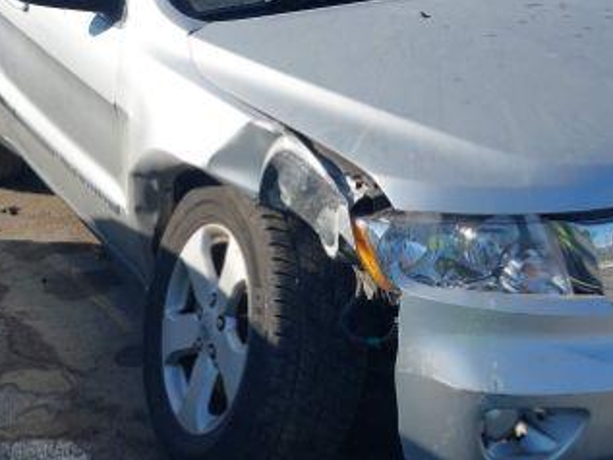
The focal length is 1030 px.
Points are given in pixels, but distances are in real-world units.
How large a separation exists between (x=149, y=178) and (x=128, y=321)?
1092 millimetres

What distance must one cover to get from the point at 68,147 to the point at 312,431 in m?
1.79

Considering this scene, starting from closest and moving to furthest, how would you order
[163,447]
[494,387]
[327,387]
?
[494,387] < [327,387] < [163,447]

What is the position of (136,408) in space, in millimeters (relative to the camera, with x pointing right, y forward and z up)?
(-563, 3522, -592)

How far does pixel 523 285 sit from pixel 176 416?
3.94 feet

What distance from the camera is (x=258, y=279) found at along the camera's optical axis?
102 inches

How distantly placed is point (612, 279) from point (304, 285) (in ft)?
2.45

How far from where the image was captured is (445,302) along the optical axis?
7.20ft

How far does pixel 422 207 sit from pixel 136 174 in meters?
1.28

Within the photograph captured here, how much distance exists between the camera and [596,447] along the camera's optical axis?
219 cm

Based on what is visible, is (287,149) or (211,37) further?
(211,37)

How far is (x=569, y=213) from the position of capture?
220 cm

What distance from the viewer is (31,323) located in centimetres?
417

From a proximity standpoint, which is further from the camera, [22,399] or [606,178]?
[22,399]

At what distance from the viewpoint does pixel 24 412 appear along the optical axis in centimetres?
355

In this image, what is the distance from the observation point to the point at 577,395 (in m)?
2.13

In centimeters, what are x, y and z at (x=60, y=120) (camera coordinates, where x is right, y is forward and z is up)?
(-93, 393, 42)

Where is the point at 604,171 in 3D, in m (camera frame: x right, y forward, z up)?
(0.65, 2.21, 0.13)

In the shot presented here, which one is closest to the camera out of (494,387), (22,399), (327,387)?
(494,387)

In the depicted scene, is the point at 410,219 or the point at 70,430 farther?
the point at 70,430

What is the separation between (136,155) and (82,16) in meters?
0.66

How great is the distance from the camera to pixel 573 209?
219 cm

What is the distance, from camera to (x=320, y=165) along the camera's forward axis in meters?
2.41
